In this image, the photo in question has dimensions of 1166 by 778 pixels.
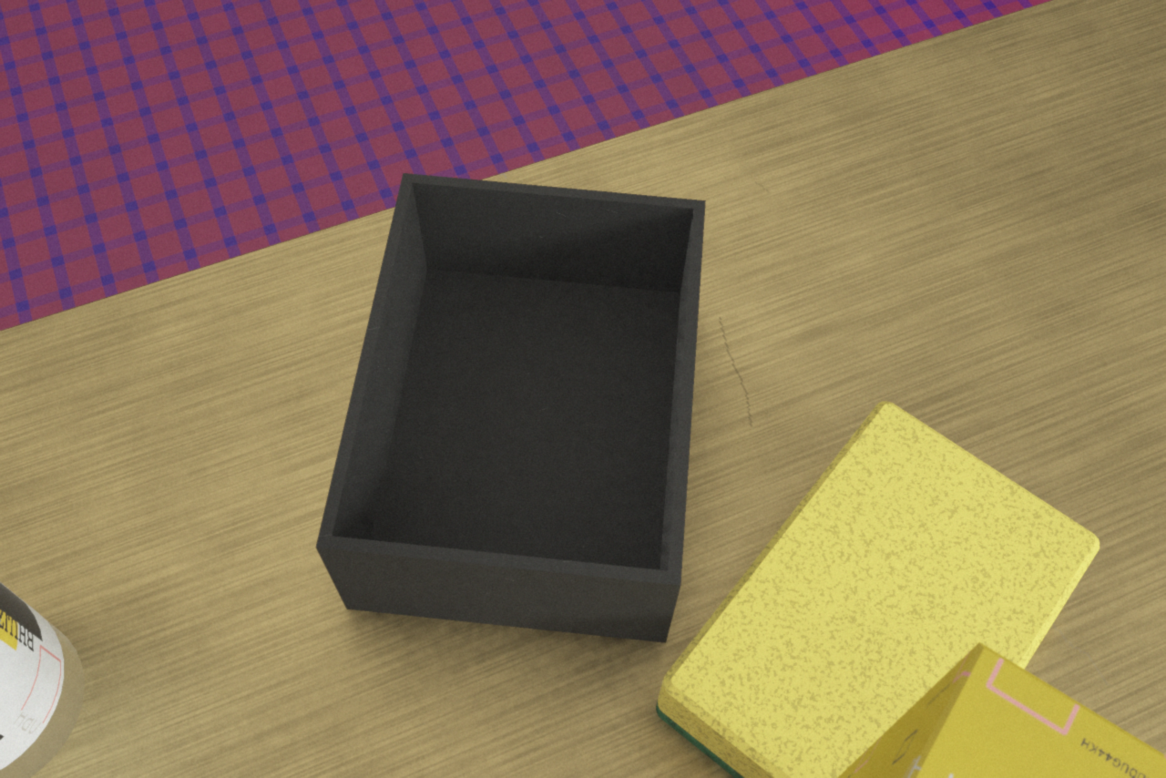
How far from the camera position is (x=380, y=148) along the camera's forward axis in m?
1.620

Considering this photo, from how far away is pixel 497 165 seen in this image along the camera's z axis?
1608mm

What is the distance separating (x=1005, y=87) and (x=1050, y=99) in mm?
17

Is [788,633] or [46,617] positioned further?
[46,617]

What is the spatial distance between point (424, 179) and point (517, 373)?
66 millimetres

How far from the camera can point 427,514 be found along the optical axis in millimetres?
337

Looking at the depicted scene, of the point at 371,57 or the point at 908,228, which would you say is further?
the point at 371,57

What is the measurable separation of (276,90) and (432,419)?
4.747ft

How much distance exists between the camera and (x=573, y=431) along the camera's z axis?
35.2cm

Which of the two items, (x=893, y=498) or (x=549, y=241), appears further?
(x=549, y=241)

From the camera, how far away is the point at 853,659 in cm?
29.2

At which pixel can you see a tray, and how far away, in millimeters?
(522, 411), 355 millimeters

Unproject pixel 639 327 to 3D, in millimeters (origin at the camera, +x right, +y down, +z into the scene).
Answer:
(18, -20, 371)

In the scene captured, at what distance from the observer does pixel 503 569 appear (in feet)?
0.935

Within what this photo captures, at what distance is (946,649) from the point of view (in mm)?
293

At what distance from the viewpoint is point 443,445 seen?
0.349m

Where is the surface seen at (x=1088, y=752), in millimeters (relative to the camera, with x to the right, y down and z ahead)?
(67, 48, 151)
